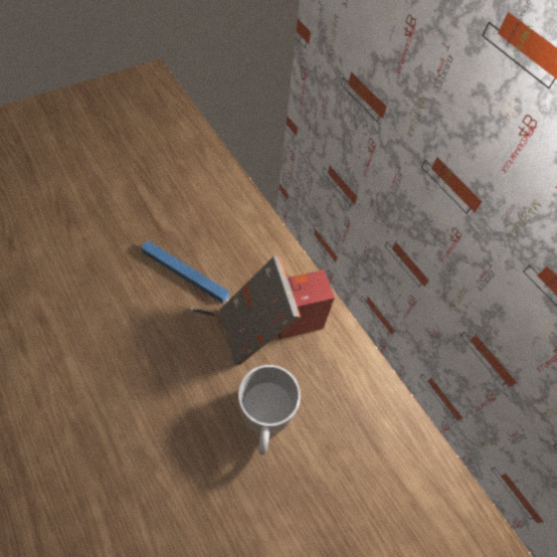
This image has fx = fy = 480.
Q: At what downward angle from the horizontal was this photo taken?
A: 59 deg
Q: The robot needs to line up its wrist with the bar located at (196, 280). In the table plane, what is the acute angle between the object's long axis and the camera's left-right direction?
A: 33 deg
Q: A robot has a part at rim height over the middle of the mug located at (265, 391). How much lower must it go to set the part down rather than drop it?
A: 5.3 centimeters
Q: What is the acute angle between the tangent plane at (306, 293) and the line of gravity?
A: 90 deg
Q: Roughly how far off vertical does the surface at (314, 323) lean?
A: 0 deg
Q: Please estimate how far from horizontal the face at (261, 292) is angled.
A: 57 deg
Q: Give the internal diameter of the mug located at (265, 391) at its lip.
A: 6.8 centimeters
